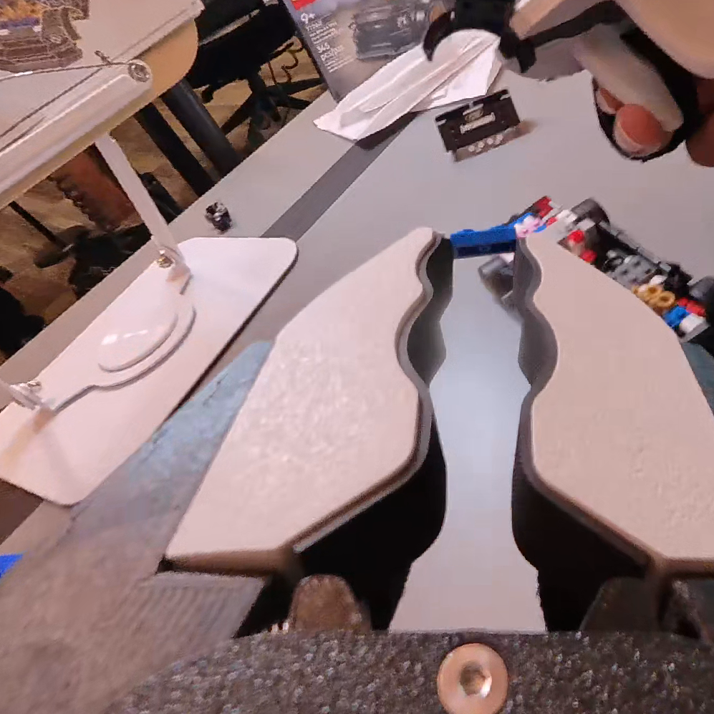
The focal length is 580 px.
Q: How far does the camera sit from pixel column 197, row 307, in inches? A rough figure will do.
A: approximately 19 in
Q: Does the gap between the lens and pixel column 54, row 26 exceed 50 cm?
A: nope
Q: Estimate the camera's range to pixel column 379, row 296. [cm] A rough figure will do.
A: approximately 10 cm
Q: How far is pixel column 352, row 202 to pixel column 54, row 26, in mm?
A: approximately 217 mm
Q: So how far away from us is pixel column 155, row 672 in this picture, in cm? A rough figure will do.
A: approximately 6 cm
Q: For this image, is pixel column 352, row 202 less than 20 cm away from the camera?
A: nope
